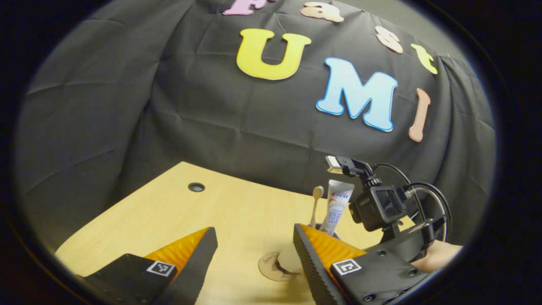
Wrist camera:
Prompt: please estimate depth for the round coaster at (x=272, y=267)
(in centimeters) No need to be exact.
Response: That's 24cm.

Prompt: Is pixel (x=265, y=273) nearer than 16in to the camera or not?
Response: Yes.

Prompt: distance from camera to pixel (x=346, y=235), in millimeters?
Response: 408mm from the camera.

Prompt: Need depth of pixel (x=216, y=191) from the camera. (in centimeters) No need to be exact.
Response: Maybe 50cm.

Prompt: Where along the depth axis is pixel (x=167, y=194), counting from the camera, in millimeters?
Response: 374mm from the camera.

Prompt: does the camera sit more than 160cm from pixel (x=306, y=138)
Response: No.

